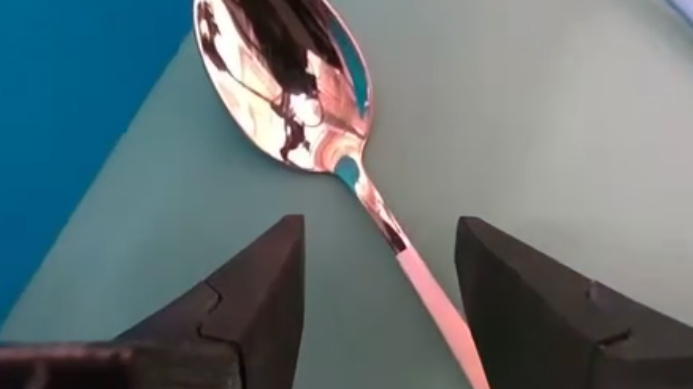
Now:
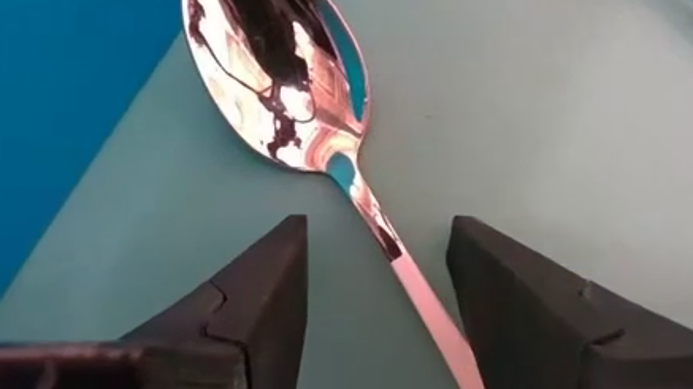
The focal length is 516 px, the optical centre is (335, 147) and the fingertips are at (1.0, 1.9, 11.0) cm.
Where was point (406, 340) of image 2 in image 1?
[411, 326]
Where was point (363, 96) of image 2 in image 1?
[366, 100]
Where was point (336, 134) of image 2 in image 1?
[343, 136]
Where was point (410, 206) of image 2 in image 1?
[413, 204]
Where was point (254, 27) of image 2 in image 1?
[263, 37]
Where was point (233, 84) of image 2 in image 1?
[246, 94]
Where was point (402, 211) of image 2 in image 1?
[405, 208]
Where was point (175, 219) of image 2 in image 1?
[190, 217]
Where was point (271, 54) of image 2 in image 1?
[281, 64]
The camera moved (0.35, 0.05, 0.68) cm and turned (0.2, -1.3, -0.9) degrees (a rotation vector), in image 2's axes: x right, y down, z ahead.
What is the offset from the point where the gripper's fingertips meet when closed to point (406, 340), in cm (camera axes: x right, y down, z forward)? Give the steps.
In image 1: (411, 326)
Lens distortion: small, but the point shifts too little to triangulate reliably
Depth: about 10.4 cm
Right of the camera = (x - centre x) * depth / focal length = (406 - 335) * 10.4 / 516 = 1.4 cm
Down from the camera = (y - centre y) * depth / focal length = (340 - 147) * 10.4 / 516 = 3.9 cm
From the fingertips = (right, down, depth) - fingertips = (1.4, 3.9, 10.4) - (1.0, 1.9, 11.0) = (0.4, 2.0, -0.6) cm
Between the fingers? maybe
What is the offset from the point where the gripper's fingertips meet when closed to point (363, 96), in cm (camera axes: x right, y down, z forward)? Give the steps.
In image 1: (366, 100)
Lens distortion: small
With the camera's turn undone = (366, 100) rotated by (-0.2, 1.3, 0.9) degrees = (378, 102)
Shift in x = 378 - 363 = 15 px
Pixels from centre = 378 - 335 = 43 px
Depth = (focal length * move right - pixels from centre * move ahead) / shift = (516 * 0.35 - 43 * 0.68) / 15 = (180.6 - 29.24) / 15 = 151.36 / 15 = 10.1 cm
Right of the camera = (x - centre x) * depth / focal length = (363 - 335) * 10.1 / 516 = 0.5 cm
Down from the camera = (y - centre y) * depth / focal length = (96 - 147) * 10.1 / 516 = -1.0 cm
From the fingertips = (right, down, depth) - fingertips = (0.5, -1.0, 10.1) - (1.0, 1.9, 11.0) = (-0.5, -2.9, -0.9) cm
Between the fingers? no
